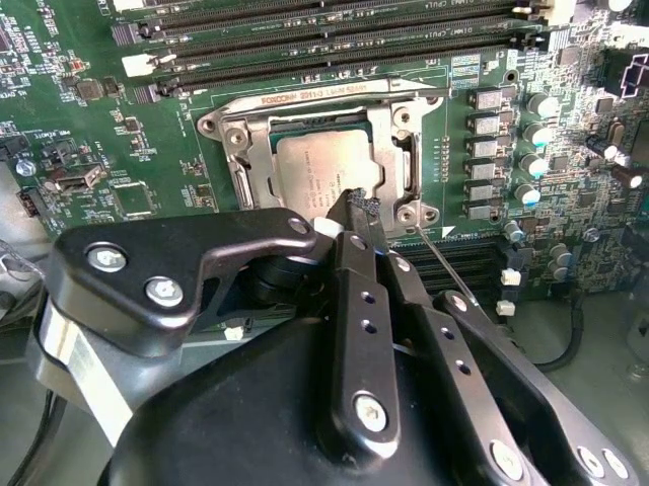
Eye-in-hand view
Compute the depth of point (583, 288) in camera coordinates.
22.0 centimeters.
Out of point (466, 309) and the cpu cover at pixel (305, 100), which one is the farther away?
The cpu cover at pixel (305, 100).
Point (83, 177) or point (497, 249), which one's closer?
Point (83, 177).
